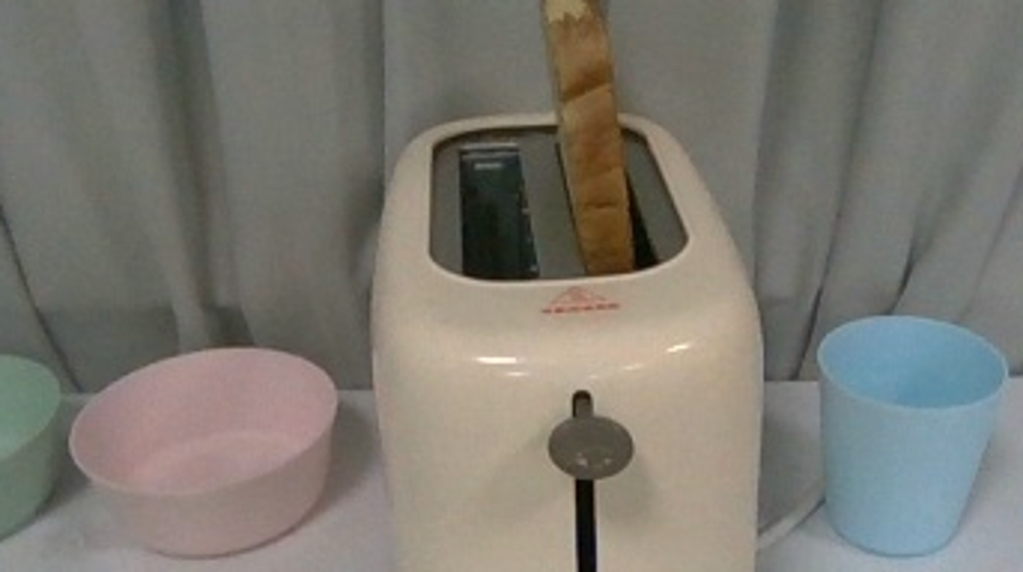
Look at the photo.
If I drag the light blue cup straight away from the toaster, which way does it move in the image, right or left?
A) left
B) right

B

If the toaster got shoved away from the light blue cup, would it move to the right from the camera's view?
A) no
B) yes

A

